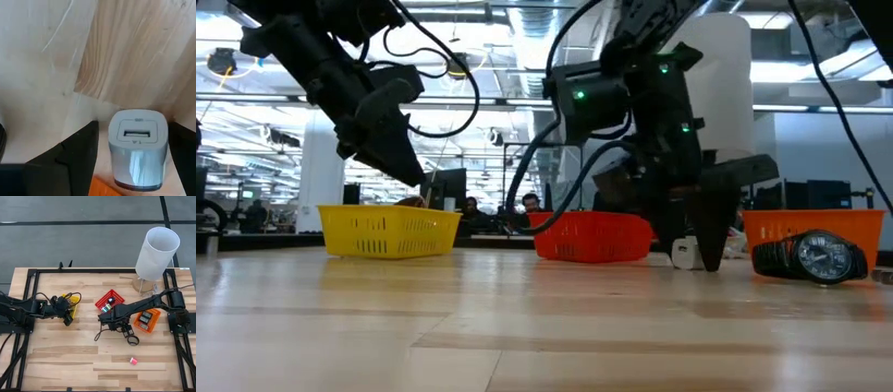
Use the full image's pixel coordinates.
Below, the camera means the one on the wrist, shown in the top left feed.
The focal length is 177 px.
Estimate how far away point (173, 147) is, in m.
0.095
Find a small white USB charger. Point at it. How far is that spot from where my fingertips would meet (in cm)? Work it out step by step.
Where the fingertips would meet: at (133, 128), depth: about 10.9 cm
Small white USB charger: at (137, 147), depth: about 8.0 cm
Forward = object depth - fingertip depth = 8.0 - 10.9 = -2.9 cm
Right of the fingertips: about -0.1 cm
Down from the fingertips: about 0.3 cm
Distance = sqrt(forward^2 + right^2 + down^2) = sqrt((-2.9)^2 + (-0.1)^2 + 0.3^2) = 2.9 cm
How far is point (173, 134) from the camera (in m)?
0.095
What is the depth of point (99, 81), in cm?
8.7
